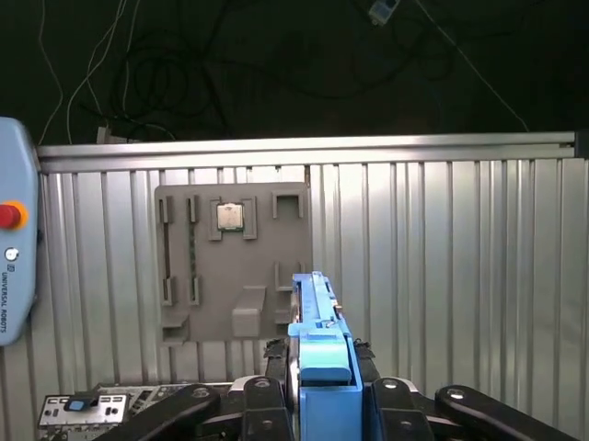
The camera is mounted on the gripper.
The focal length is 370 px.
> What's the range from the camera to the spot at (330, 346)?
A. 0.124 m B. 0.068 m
A. 0.124 m
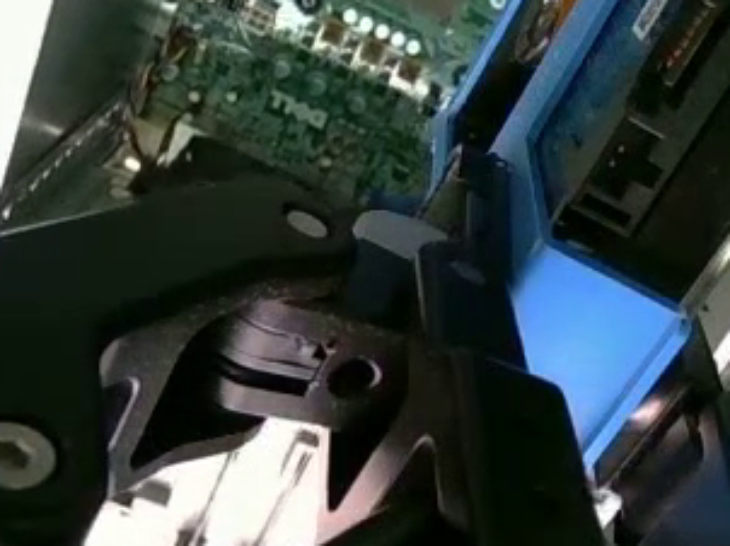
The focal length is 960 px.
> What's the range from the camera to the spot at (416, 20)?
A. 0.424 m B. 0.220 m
A. 0.424 m
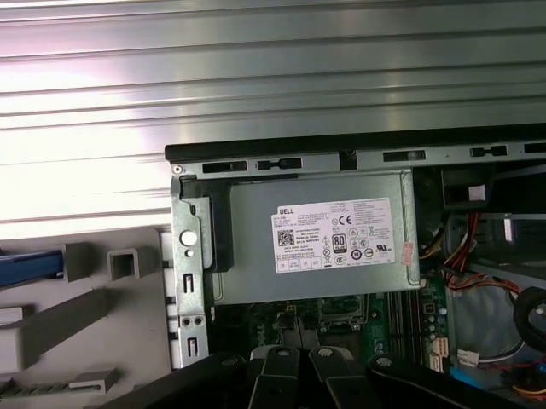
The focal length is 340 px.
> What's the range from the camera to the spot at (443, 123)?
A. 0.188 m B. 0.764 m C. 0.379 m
C. 0.379 m
